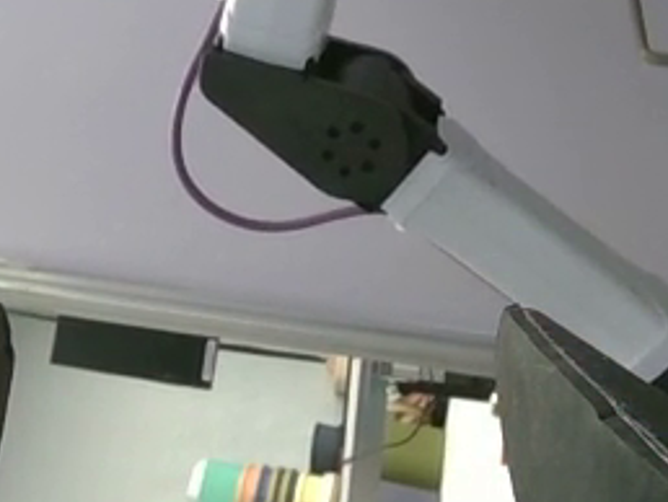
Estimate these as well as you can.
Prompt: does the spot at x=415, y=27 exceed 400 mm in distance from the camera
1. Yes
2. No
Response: 1

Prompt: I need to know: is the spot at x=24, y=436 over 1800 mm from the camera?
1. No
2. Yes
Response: 2

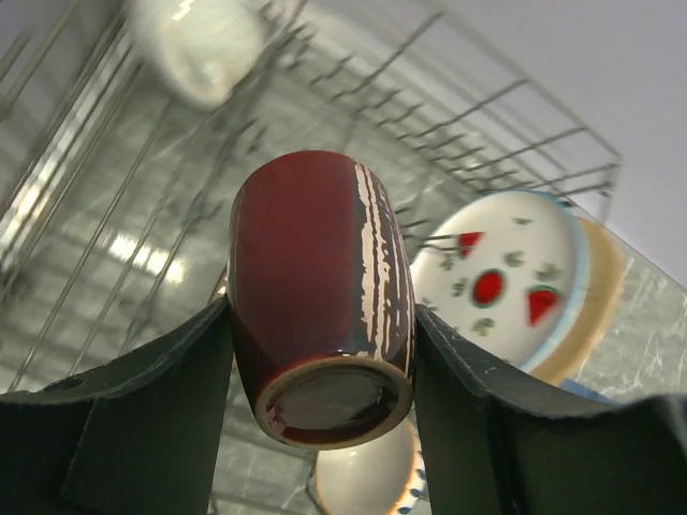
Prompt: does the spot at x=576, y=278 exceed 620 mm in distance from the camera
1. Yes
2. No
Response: 2

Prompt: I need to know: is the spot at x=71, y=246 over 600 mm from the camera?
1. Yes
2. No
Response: 2

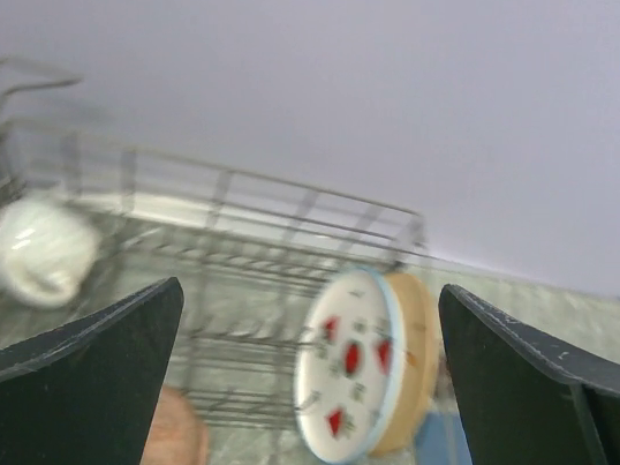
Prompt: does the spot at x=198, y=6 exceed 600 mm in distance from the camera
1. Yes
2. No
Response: 2

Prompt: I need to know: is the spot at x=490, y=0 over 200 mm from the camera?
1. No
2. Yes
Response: 2

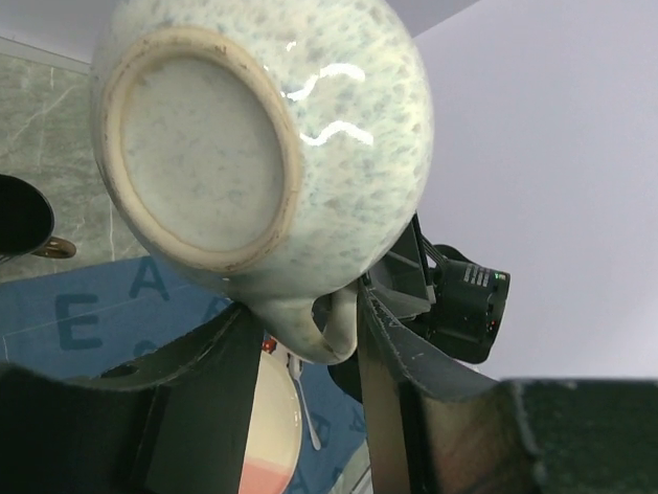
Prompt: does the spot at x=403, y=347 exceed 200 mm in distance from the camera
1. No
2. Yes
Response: 1

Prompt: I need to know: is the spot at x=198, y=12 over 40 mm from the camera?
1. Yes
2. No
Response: 1

